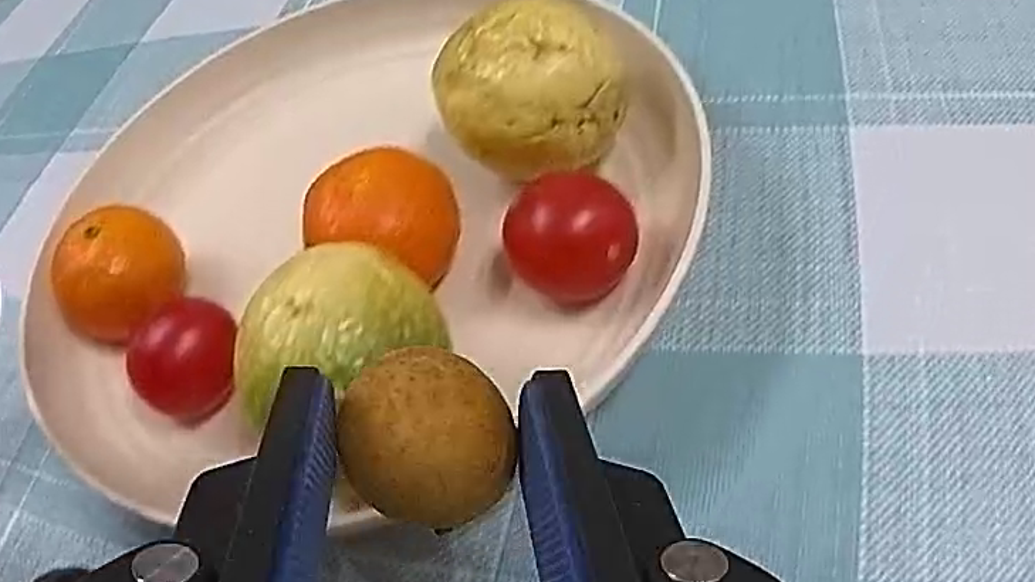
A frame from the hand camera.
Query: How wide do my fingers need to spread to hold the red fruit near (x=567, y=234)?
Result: Roughly 3.3 cm.
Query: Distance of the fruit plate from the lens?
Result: Its depth is about 31.7 cm.
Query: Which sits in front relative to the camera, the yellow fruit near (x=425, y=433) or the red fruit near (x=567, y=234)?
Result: That would be the yellow fruit.
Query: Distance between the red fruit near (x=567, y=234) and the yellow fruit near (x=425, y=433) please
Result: About 9.6 cm.
